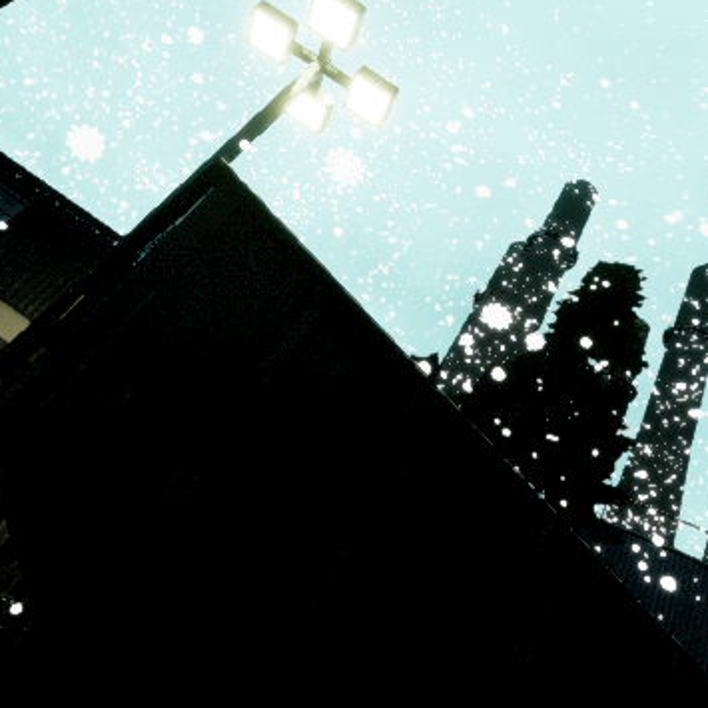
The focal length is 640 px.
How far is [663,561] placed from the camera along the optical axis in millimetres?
21949

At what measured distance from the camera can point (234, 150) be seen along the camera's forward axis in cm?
791

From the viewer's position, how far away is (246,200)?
283cm

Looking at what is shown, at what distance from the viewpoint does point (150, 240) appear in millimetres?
3653

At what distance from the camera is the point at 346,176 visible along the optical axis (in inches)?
94.7

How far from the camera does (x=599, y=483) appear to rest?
19769 millimetres
